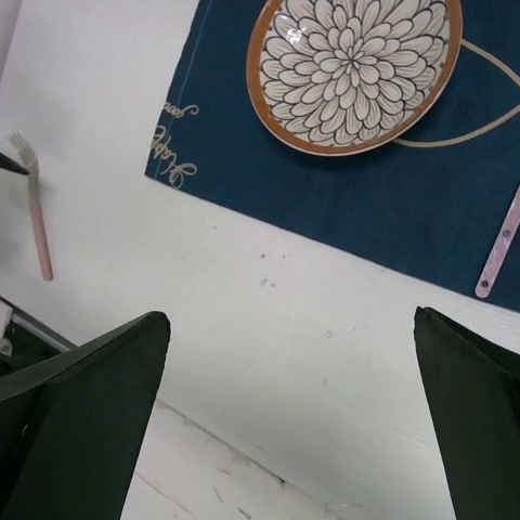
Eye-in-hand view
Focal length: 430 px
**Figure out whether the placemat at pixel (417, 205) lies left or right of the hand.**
Right.

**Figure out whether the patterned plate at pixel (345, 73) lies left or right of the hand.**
Right.

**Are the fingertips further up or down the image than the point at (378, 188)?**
Down.

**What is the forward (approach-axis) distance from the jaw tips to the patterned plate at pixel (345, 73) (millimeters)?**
330 mm.

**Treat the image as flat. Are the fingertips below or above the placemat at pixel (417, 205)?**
Below.

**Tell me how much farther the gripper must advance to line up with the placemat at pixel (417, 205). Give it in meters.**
0.210 m.

